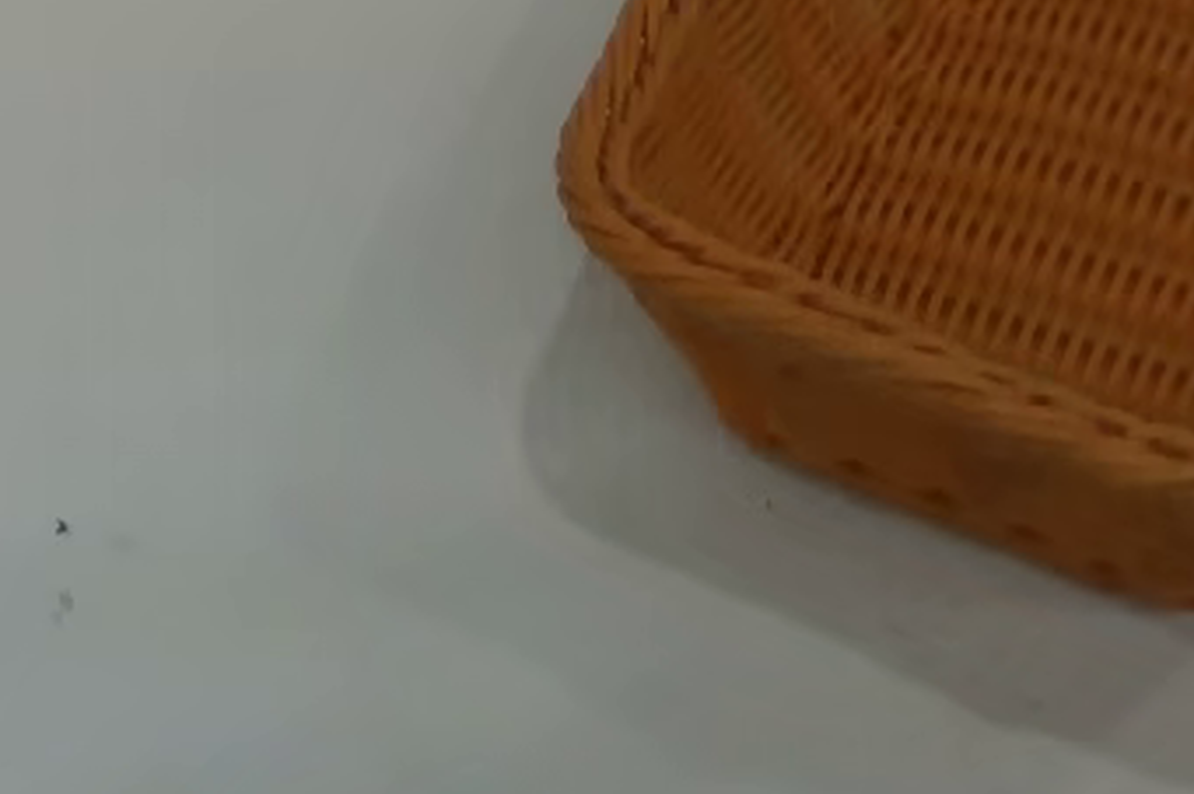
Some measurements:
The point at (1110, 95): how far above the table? 1.7 cm
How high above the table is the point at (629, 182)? 9.0 cm
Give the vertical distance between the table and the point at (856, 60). 2.7 cm
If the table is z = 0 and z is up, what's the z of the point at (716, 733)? 0.0 cm
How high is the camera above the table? 41.6 cm
